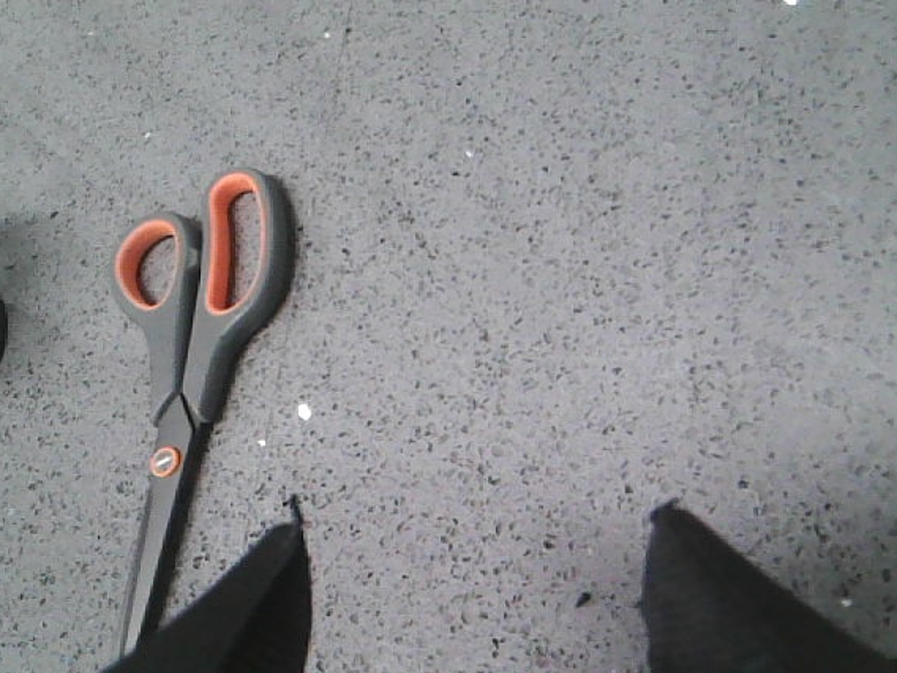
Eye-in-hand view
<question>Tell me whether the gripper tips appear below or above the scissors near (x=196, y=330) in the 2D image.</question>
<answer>below</answer>
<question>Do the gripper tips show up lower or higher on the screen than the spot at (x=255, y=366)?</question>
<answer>lower</answer>
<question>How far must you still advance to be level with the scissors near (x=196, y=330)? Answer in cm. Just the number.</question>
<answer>17.4</answer>
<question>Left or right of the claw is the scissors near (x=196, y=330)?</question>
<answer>left</answer>
